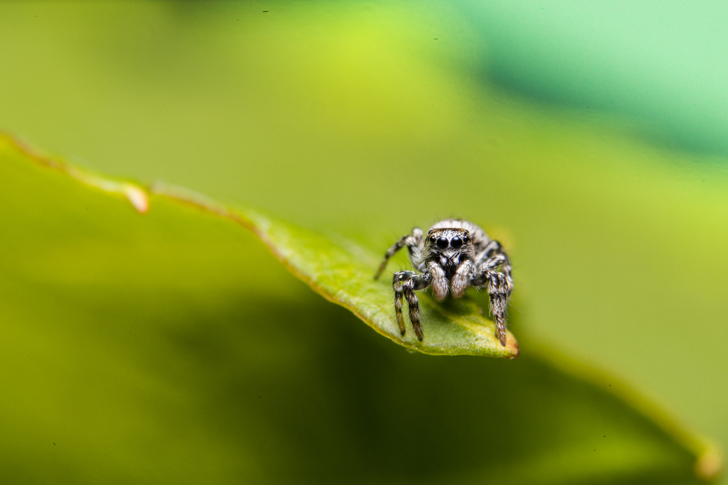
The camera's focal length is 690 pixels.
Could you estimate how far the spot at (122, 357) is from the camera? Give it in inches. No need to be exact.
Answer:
Approximately 1 in.
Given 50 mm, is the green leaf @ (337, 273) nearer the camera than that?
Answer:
Yes
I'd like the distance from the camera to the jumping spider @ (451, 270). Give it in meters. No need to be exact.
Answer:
It's roughly 0.03 m from the lens.
